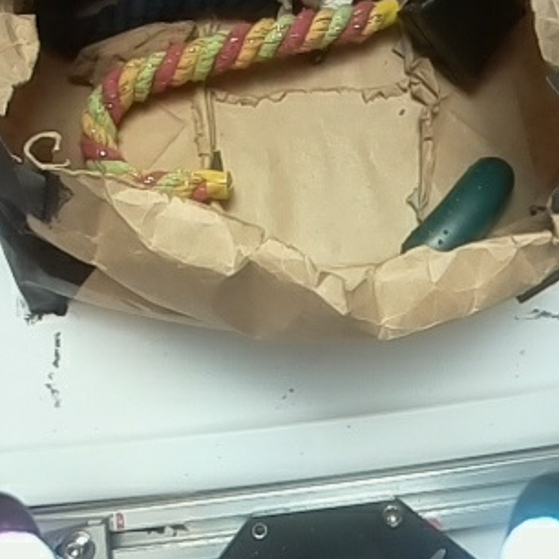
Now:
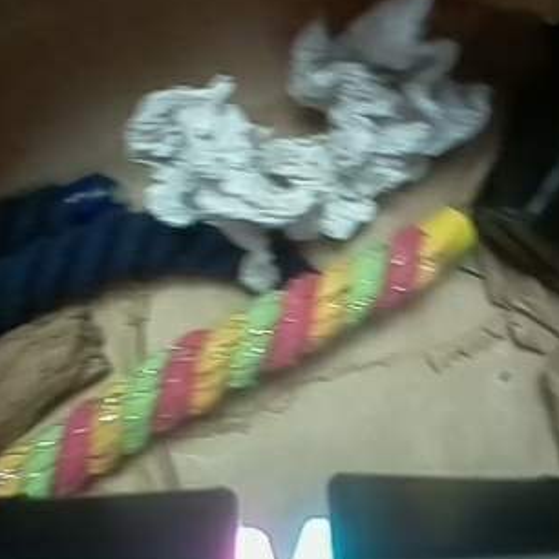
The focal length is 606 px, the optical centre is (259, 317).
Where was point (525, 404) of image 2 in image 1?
[408, 129]
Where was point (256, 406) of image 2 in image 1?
[264, 95]
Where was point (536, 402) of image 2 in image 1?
[414, 130]
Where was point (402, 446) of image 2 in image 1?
[336, 134]
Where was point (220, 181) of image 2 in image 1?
out of view
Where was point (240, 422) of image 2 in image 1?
[253, 101]
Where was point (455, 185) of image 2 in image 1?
[399, 0]
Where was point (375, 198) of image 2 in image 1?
out of view
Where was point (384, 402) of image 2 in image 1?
[332, 110]
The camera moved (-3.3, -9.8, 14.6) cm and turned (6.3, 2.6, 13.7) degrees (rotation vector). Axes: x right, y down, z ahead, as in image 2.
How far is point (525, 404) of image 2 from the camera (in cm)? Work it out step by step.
Same point in image 1: (408, 129)
Lens distortion: small
With the camera's turn undone = (408, 129) rotated by (-6.3, -2.6, -13.7) degrees = (336, 175)
Disparity in y = 175 - 404 = -229 px
Pixels from centre = 175 - 317 = -142 px
Depth = (focal length * move down - pixels from centre * move ahead) / disparity = (606 * (-9.8) - (-142) * 14.6) / (-229) = (-5938.8 - (-2073.2)) / (-229) = -3865.6 / (-229) = 16.9 cm
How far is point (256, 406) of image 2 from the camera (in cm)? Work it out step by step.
Same point in image 1: (264, 95)
Lens distortion: small
With the camera's turn undone = (264, 95) rotated by (-6.3, -2.6, -13.7) degrees = (194, 175)
Disparity in y = 175 - 406 = -231 px
Pixels from centre = 175 - 317 = -142 px
Depth = (focal length * move down - pixels from centre * move ahead) / disparity = (606 * (-9.8) - (-142) * 14.6) / (-231) = (-5938.8 - (-2073.2)) / (-231) = -3865.6 / (-231) = 16.7 cm
